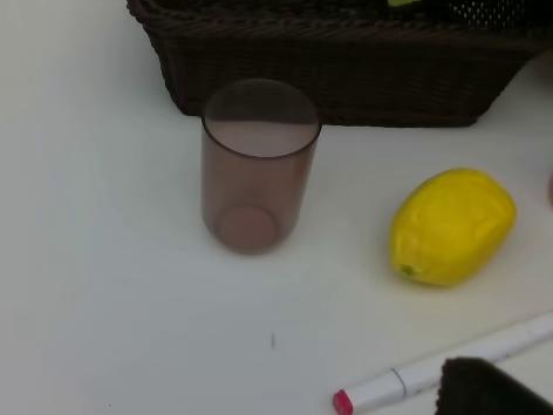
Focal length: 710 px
Measure how far the yellow lemon is from the gripper's fingertips. Tell me briefly.
=> I estimate 0.317 m.
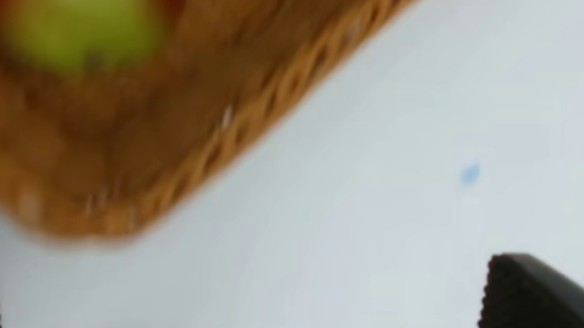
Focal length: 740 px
Measure how far the orange basket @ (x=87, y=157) is from the gripper's fingertips. Tell me briefly.
=> I estimate 0.145 m.
